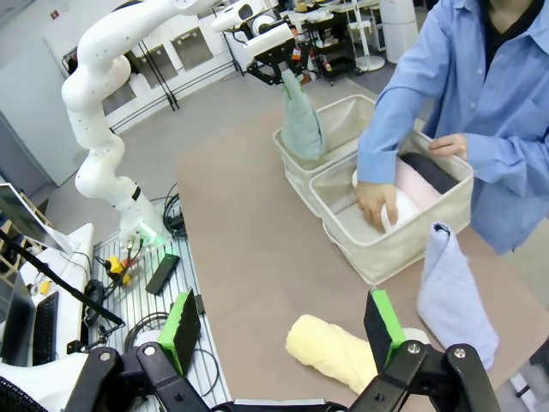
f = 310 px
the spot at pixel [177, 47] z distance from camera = 3.7 m
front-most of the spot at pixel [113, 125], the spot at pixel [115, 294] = the spot at pixel [115, 294]
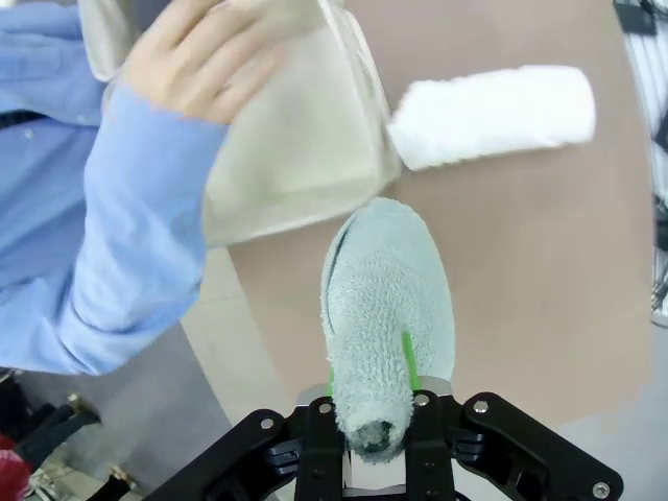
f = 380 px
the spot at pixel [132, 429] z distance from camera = 2.4 m
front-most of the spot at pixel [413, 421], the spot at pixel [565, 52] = the spot at pixel [413, 421]
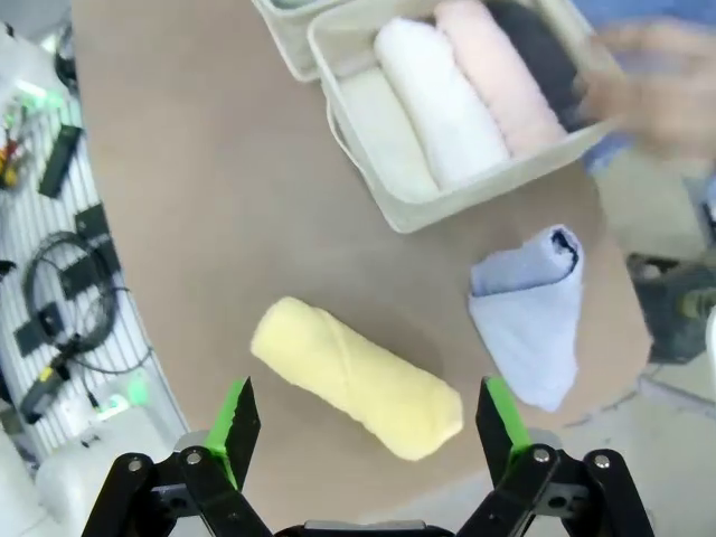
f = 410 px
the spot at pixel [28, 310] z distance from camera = 0.6 m
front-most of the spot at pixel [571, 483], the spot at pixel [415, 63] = the spot at pixel [571, 483]
